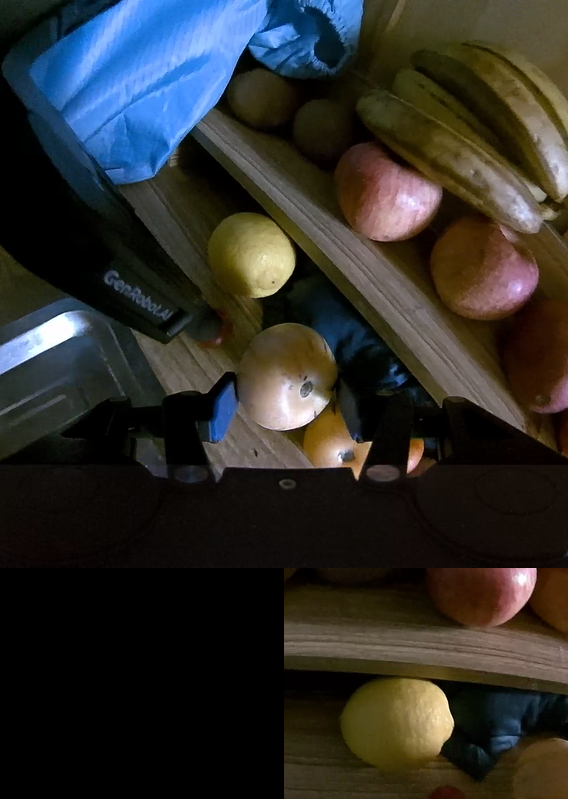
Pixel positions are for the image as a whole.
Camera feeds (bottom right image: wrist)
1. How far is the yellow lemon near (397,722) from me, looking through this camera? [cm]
15.5 cm.
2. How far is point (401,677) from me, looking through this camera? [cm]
16.4 cm.
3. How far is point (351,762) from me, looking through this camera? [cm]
18.3 cm.
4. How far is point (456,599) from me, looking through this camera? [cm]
15.0 cm.
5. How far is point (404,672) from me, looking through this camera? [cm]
16.1 cm.
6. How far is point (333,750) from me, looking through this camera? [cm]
18.4 cm.
